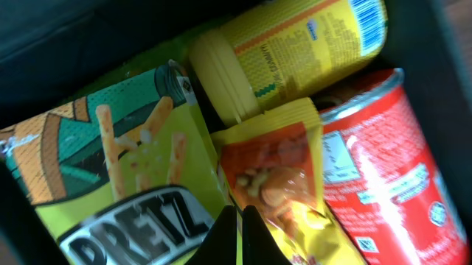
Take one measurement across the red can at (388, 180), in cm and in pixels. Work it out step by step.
Real size ~ 5.2 cm
Edge pixels: (327, 204), (434, 163)
Size in pixels = sqrt((434 - 327)**2 + (204 - 163)**2) = 115 px
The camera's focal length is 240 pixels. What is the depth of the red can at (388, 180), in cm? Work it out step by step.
Distance from the camera = focal length * real size / size in pixels = 240 * 5.2 / 115 = 10.9 cm
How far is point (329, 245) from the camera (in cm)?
11.4
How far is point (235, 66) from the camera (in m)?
0.109
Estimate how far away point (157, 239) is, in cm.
9.7
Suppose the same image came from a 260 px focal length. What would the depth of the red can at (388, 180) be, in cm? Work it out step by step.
Distance from the camera = focal length * real size / size in pixels = 260 * 5.2 / 115 = 11.8 cm
